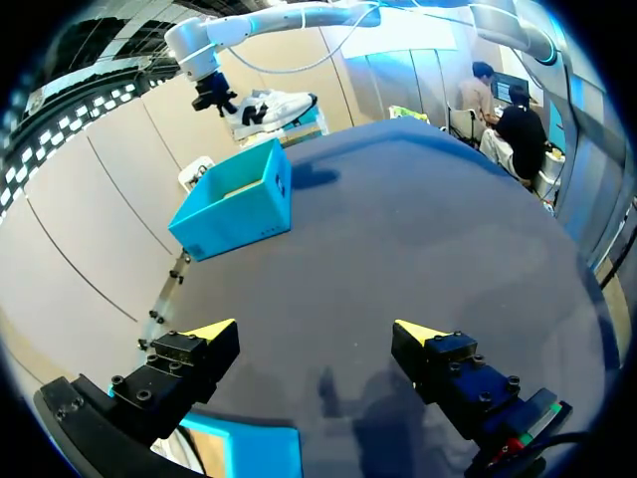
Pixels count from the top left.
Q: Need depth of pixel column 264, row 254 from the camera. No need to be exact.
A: approximately 47 cm
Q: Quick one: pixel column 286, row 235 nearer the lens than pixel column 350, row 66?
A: yes
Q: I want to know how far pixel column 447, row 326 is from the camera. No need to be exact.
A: approximately 24 cm
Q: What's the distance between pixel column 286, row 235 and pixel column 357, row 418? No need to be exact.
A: approximately 40 cm
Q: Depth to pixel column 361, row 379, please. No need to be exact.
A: approximately 23 cm
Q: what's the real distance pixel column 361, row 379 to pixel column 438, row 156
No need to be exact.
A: approximately 62 cm
